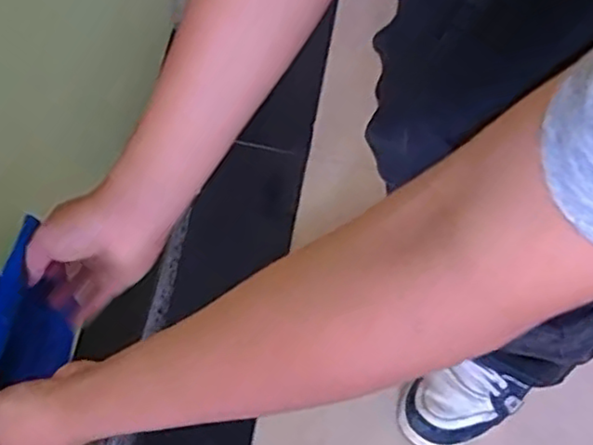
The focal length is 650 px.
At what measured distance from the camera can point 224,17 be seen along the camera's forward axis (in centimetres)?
38.9

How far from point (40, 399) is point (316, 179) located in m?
0.596

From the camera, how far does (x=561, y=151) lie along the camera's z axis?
7.92 inches

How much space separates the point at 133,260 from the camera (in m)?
0.446

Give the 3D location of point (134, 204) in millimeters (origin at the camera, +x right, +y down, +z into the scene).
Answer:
(-107, -11, 421)

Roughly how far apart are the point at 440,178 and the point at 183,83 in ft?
0.695

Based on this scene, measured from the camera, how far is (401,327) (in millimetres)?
236

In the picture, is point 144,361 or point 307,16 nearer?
point 144,361

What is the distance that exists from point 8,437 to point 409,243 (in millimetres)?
276

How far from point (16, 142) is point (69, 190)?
8.1 centimetres

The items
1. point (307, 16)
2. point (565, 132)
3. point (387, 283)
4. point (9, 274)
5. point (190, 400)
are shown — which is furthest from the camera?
point (9, 274)

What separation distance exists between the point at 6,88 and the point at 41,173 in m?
0.090

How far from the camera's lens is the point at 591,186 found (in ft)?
0.641

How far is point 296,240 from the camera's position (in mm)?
895

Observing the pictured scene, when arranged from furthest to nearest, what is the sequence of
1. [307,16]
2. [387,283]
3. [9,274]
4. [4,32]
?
[4,32] > [9,274] > [307,16] > [387,283]

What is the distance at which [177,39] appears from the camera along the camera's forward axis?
40.3 centimetres

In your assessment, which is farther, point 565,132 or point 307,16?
point 307,16

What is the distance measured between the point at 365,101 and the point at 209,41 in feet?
1.799

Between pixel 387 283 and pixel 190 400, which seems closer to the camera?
pixel 387 283

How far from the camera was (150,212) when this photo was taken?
426 mm

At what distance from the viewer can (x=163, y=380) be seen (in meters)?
0.322

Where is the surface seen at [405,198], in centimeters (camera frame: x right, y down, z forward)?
(4.0, -0.8, 26.0)

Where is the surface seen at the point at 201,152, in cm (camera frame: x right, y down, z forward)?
(-6.3, -4.4, 42.4)
